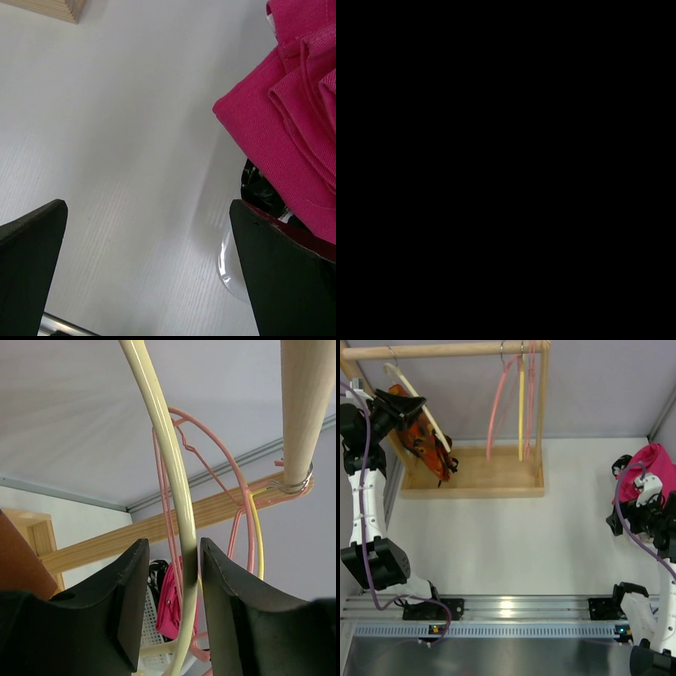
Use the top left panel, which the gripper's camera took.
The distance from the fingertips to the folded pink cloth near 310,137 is 5.4 inches.
